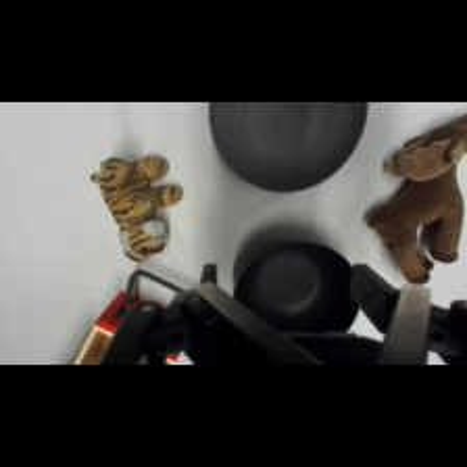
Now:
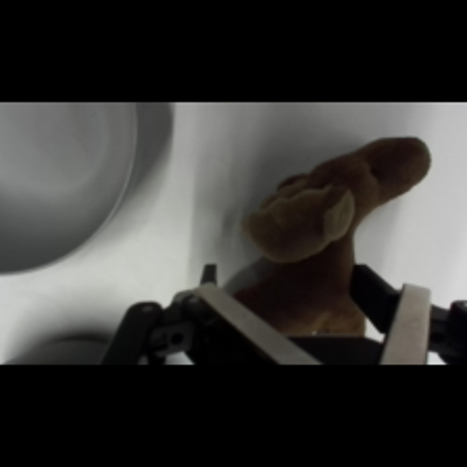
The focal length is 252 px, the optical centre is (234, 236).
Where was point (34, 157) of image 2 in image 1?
[270, 137]
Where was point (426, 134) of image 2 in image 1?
out of view
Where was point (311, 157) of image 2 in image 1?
[420, 127]
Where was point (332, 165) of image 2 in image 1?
[444, 129]
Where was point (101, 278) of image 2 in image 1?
[294, 206]
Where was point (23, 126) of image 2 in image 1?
[267, 121]
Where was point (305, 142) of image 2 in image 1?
[417, 119]
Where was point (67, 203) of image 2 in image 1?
[287, 162]
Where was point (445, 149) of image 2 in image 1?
out of view
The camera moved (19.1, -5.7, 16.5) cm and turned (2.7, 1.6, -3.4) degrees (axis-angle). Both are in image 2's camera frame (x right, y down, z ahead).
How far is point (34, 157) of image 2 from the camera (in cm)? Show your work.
In image 1: (270, 137)
Lens distortion: small
With the camera's turn undone = (270, 137) rotated by (-2.7, -1.6, 3.4) degrees = (268, 153)
Parallax in x = 268 - 34 = 234 px
Pixels from centre = 268 - 234 = 34 px
Depth = (focal length * move right - pixels from centre * move ahead) / parallax = (252 * 19.1 - 34 * 16.5) / 234 = (4813.2 - 561) / 234 = 4252.2 / 234 = 18.2 cm
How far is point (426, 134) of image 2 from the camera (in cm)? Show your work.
In image 1: out of view, so can't triangulate
Depth ≈ 18.4 cm
